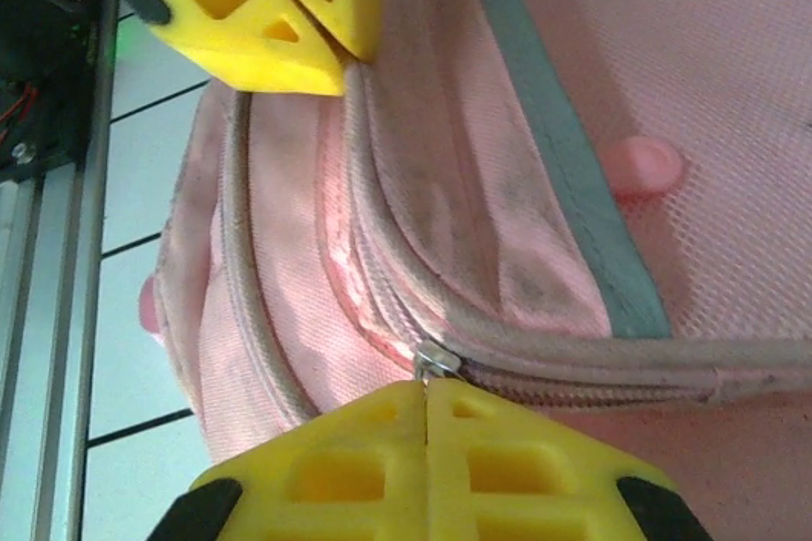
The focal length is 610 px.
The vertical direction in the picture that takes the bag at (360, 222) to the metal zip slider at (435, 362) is down.
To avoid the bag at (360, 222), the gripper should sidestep right.
